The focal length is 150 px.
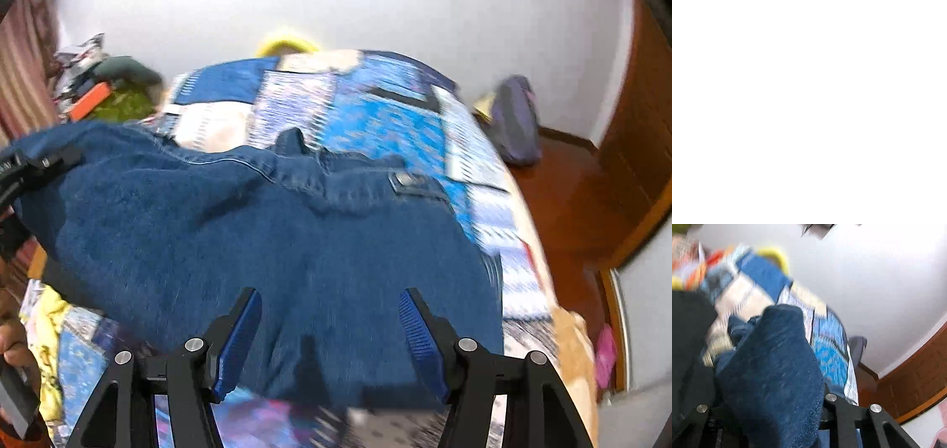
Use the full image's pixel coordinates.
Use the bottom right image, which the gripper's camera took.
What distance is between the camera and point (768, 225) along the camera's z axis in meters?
0.95

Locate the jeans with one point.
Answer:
[774,369]

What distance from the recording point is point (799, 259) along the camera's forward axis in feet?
3.81

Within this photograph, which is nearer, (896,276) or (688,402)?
(688,402)

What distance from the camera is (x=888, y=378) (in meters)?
1.90

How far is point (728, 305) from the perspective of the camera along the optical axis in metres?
0.37

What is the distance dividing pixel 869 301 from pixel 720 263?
137.0 cm

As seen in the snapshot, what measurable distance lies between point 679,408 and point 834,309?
145.7 cm

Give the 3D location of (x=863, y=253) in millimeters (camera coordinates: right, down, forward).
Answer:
(503, -718, 1108)

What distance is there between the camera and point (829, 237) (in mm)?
1040

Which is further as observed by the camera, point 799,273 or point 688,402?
point 799,273

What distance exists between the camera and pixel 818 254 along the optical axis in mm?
1135

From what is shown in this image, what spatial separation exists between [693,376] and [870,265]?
4.719ft

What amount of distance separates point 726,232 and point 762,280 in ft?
3.43

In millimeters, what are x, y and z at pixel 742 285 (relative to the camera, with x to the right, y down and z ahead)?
(-202, -154, 398)

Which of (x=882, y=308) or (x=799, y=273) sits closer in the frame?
(x=799, y=273)

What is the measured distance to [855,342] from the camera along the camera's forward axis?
1.52 metres

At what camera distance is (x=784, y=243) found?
1.07 m
